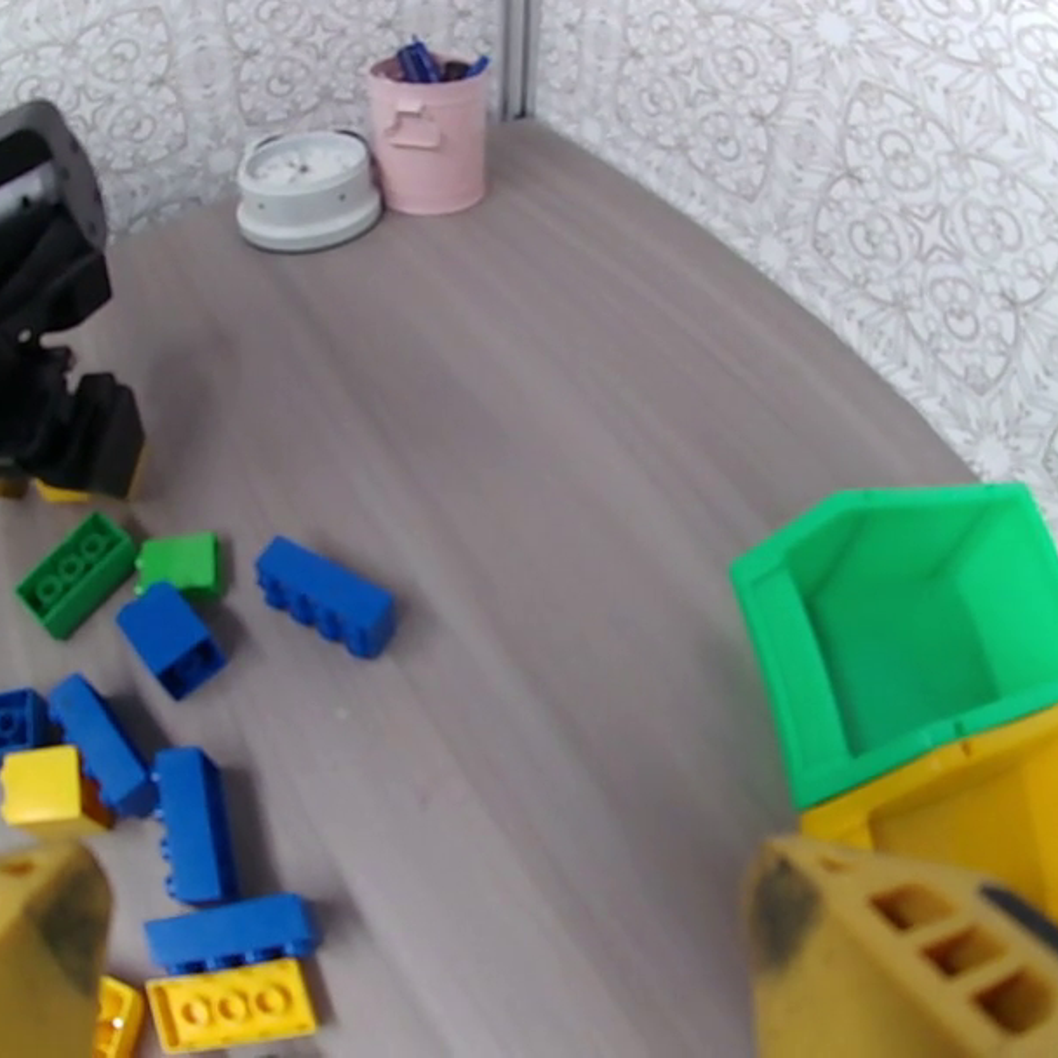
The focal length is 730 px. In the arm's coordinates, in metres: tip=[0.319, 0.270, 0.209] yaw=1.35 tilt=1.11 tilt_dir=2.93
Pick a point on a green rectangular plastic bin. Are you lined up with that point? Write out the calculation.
Green rectangular plastic bin: pixel (914, 629)
Where the gripper would land, going straight down: (449, 960)
Error right in the image ≈ 0.255 m
Error up in the image ≈ 0.135 m
Image right, in the arm's axes = (cos(yaw), sin(yaw)) = (cos(1.35), sin(1.35)) = (0.219, 0.976)
Image up, in the arm's axes = (-sin(yaw), cos(yaw)) = (-0.976, 0.219)
Move = error right × image right + error up × image up = 0.255 × (0.219, 0.976) + 0.135 × (-0.976, 0.219) = (-0.076, 0.278) m
Target = tip + move = (0.319, 0.270) + (-0.076, 0.278) = (0.243, 0.548) m
Length of the move = √((-0.076)² + 0.278²) = 0.288 m
Lined up (within 0.02 m)? 0.288 ≥ 0.02, so no
